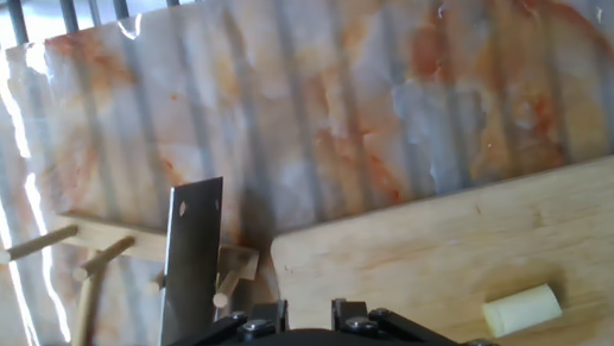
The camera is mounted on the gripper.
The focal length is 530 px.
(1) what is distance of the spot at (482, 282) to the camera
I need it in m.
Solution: 0.412 m
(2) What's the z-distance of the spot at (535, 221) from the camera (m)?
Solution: 0.407 m
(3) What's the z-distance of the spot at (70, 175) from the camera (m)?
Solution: 0.424 m
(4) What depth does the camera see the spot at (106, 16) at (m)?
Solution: 0.413 m
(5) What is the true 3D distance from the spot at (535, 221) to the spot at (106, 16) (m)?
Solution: 0.363 m
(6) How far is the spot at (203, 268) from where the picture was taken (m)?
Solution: 0.388 m
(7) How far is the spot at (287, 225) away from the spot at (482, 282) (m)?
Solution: 0.157 m
